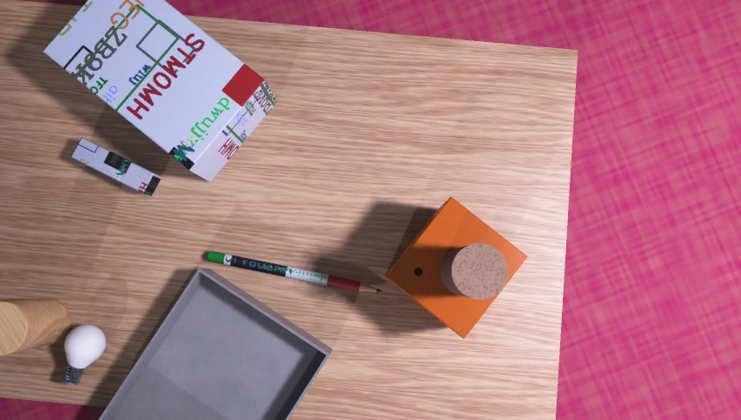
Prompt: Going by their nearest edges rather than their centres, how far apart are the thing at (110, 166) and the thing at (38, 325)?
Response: Around 0.096 m.

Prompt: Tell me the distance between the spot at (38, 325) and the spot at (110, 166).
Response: Around 0.115 m.

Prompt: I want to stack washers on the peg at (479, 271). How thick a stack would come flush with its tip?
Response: Around 0.052 m.

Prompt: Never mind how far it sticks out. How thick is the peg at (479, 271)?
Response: Around 0.029 m.

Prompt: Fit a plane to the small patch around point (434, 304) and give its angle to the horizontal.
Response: Around 0 deg.

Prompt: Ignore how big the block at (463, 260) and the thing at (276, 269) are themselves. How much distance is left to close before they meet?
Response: Around 0.009 m.

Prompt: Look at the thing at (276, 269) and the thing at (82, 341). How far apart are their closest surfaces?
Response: Around 0.087 m.

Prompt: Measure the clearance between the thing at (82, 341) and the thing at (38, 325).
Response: Around 0.007 m.

